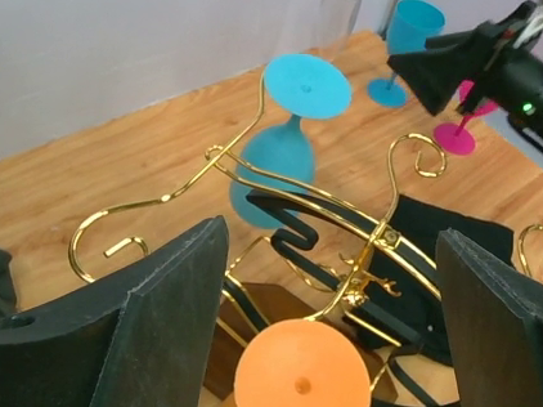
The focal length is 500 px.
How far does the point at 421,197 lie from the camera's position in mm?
736

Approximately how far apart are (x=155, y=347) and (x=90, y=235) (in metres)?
0.564

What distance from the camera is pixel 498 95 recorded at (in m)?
0.428

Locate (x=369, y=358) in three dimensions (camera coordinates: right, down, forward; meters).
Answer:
(0.111, 0.173, 0.562)

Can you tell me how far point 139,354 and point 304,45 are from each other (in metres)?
0.874

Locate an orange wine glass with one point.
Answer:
(300, 387)

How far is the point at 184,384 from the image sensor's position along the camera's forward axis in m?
0.117

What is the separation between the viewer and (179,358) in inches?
4.45

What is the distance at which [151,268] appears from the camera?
0.108 metres

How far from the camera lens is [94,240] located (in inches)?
24.58

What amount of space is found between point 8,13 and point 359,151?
488 mm

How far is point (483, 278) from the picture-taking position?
10.0 centimetres

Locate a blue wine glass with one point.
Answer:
[286, 134]

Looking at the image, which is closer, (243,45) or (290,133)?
(290,133)

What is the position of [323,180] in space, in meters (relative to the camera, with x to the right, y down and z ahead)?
(0.077, -0.033, 0.731)

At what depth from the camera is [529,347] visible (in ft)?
0.250

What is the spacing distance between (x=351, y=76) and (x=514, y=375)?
0.852 metres

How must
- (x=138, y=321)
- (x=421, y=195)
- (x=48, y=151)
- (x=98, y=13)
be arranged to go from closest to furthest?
(x=138, y=321), (x=98, y=13), (x=48, y=151), (x=421, y=195)

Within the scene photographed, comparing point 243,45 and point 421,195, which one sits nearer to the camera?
point 421,195
